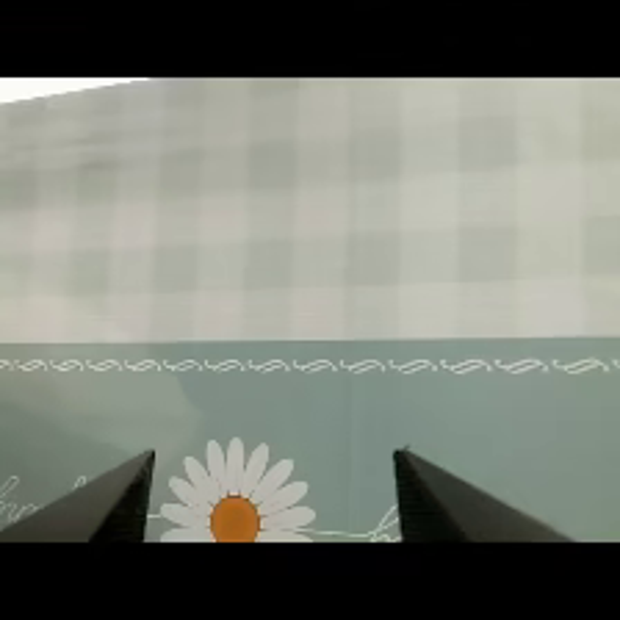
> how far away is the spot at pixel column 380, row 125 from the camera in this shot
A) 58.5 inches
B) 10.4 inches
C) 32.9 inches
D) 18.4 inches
D
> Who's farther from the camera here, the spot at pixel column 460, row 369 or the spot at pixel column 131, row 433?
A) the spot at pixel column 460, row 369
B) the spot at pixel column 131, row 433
B
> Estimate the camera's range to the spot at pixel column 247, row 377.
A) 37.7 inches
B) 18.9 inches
B
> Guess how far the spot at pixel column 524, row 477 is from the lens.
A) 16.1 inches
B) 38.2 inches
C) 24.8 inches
A
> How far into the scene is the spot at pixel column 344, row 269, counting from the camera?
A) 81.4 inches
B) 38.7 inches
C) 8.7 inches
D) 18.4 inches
D
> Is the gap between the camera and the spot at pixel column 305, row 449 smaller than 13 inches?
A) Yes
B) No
B
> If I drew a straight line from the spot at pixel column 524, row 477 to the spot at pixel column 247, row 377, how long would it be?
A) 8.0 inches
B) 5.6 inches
A
